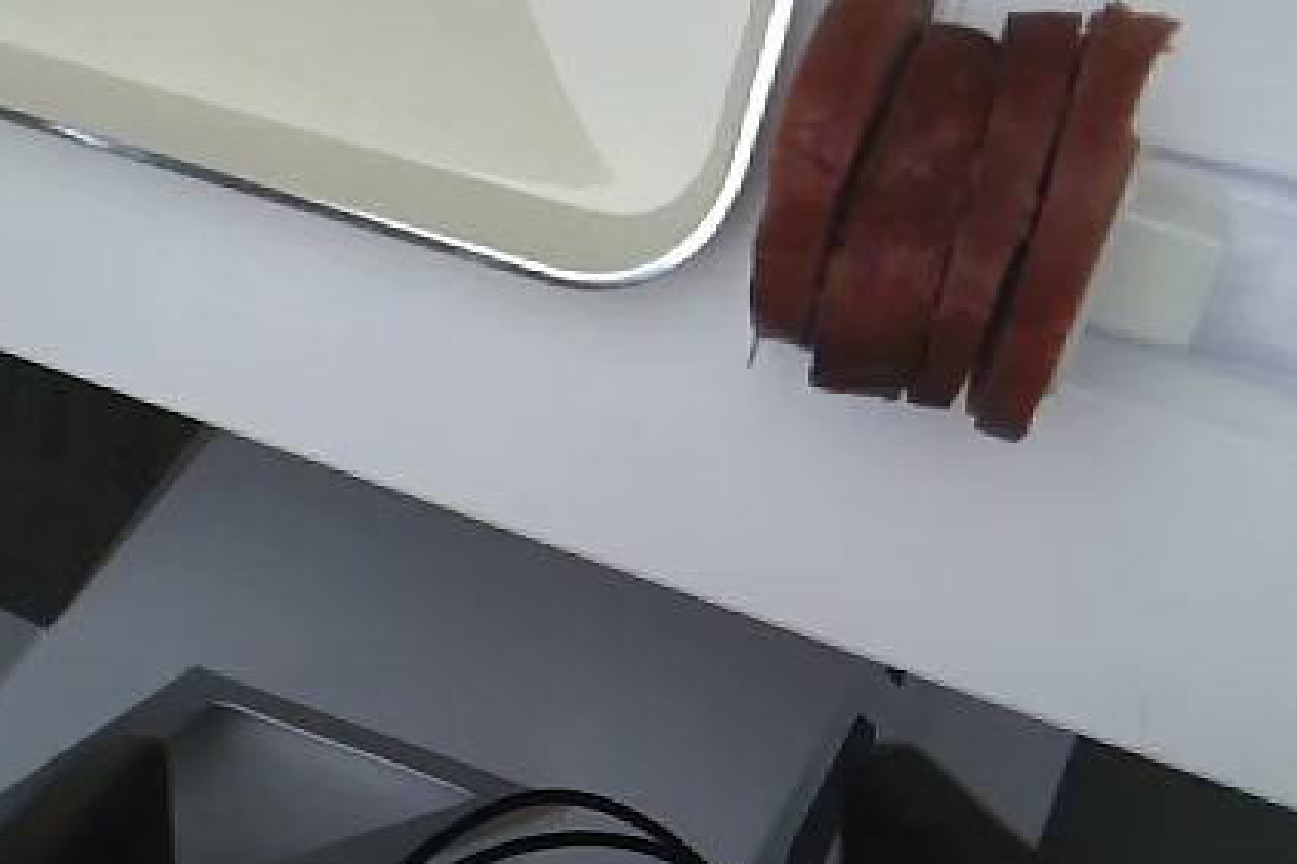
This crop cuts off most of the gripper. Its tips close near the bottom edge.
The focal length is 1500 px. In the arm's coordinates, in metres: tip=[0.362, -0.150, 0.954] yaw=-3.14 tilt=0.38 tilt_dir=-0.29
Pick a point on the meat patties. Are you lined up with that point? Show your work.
Meat patties: pixel (945, 207)
Where the gripper would land: (850, 376)
Offset right in the picture ≈ 0.019 m
Offset up in the picture ≈ 0.039 m
Picture right, in the arm's axes = (cos(yaw), sin(yaw)) = (cos(-3.14), sin(-3.14)) = (-1.000, -0.002)
Picture up, in the arm's axes = (-sin(yaw), cos(yaw)) = (0.002, -1.000)
Move = offset right * picture right + offset up * picture up = 0.019 * (-1.000, -0.002) + 0.039 * (0.002, -1.000) = (-0.019, -0.039) m
Target = tip + move = (0.362, -0.150) + (-0.019, -0.039) = (0.343, -0.189) m
Length of the move = sqrt((-0.019)^2 + (-0.039)^2) = 0.043 m
Lined up (within 0.02 m)? 0.043 >= 0.02, so no
